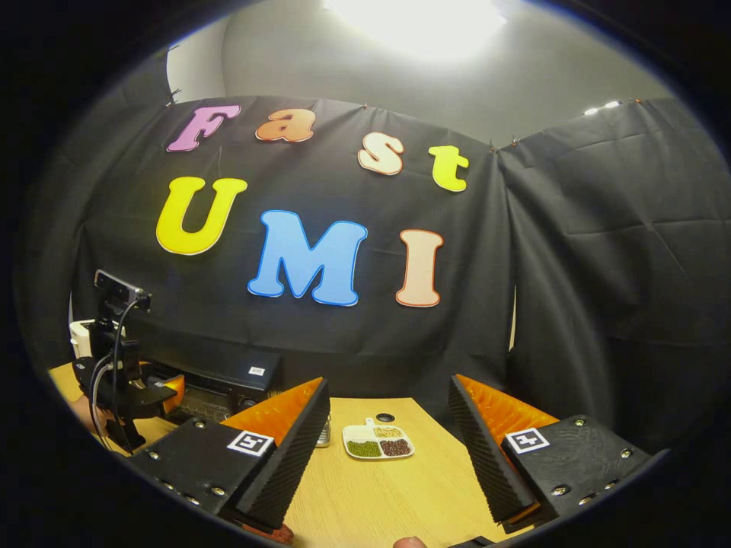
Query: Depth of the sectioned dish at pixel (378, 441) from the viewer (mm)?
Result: about 432 mm
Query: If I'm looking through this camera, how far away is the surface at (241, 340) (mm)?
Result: about 674 mm
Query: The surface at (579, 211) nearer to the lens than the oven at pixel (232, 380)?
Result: nope
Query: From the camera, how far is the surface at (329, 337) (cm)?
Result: about 73.9 cm
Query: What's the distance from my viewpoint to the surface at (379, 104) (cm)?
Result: about 108.7 cm
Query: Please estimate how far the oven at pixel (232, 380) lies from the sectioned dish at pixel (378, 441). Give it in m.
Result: about 0.349 m
